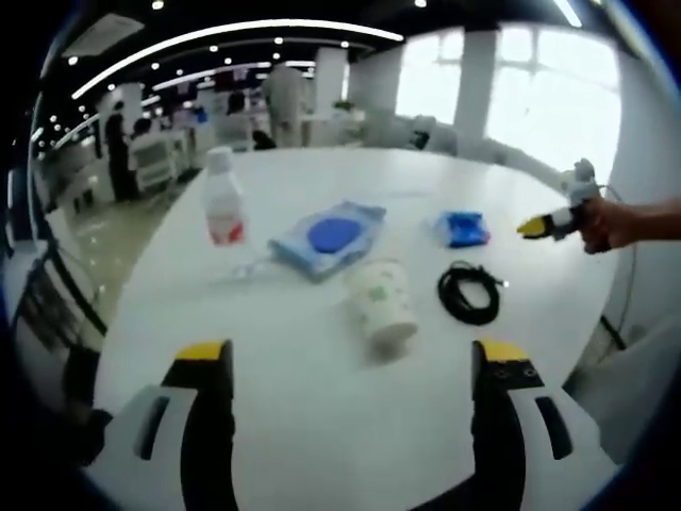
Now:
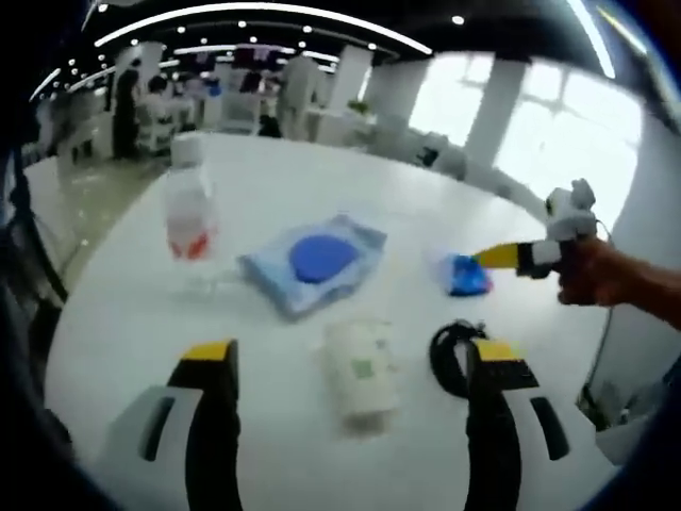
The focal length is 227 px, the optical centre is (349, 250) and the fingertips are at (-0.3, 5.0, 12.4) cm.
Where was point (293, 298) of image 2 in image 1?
[316, 265]
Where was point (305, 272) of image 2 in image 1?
[323, 245]
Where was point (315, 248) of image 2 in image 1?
[328, 228]
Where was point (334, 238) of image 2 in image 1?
[344, 220]
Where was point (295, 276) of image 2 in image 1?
[315, 250]
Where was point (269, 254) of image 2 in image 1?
[292, 238]
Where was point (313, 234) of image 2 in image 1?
[325, 219]
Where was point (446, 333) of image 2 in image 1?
[449, 277]
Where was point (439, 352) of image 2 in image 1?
[446, 291]
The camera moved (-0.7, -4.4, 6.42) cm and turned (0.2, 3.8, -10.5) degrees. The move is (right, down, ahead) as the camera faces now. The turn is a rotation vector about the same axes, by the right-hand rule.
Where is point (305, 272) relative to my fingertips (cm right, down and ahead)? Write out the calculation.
Match in image 1: (323, 245)
Lens distortion: small
Without the rotation = (323, 245) rotated by (-0.2, -3.8, 10.5) degrees = (309, 240)
Parallax in y = 240 - 272 = -32 px
Pixels from centre = 240 - 250 = -10 px
Depth = (focal length * move down - pixels from centre * move ahead) / parallax = (227 * (-4.4) - (-10) * 6.42) / (-32) = (-998.8 - (-64.2)) / (-32) = -934.6 / (-32) = 29.2 cm
Right of the camera = (x - centre x) * depth / focal length = (305 - 349) * 29.2 / 227 = -5.7 cm
Down from the camera = (y - centre y) * depth / focal length = (272 - 250) * 29.2 / 227 = 2.8 cm
Offset = (right, down, depth) - fingertips = (-5.7, 2.8, 29.2) - (-0.3, 5.0, 12.4) = (-5.4, -2.2, 16.8) cm
Between the fingers? no
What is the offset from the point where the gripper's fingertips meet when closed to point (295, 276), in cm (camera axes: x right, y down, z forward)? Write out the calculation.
Match in image 1: (315, 250)
Lens distortion: small
Without the rotation = (315, 250) rotated by (-0.2, -3.8, 10.5) degrees = (300, 243)
Parallax in y = 243 - 276 = -33 px
Pixels from centre = 243 - 250 = -7 px
Depth = (focal length * move down - pixels from centre * move ahead) / parallax = (227 * (-4.4) - (-7) * 6.42) / (-33) = (-998.8 - (-44.94)) / (-33) = -953.86 / (-33) = 28.9 cm
Right of the camera: about -7.1 cm
Down from the camera: about 3.4 cm
Offset = (right, down, depth) - fingertips = (-7.1, 3.4, 28.9) - (-0.3, 5.0, 12.4) = (-6.8, -1.6, 16.5) cm
Between the fingers? no
